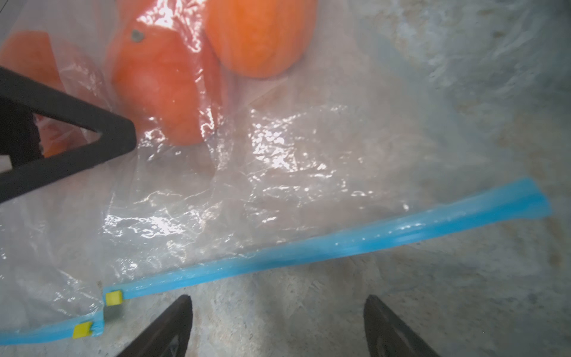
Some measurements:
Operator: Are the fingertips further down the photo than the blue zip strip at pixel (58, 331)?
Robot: No.
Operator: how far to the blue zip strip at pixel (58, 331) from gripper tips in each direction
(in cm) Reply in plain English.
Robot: The arm brings its fingertips to the blue zip strip at pixel (58, 331) by translating the gripper 19.5 centimetres to the left, 9.7 centimetres down and 3.8 centimetres forward.
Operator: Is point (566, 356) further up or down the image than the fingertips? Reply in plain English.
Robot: Point (566, 356) is further down in the image.
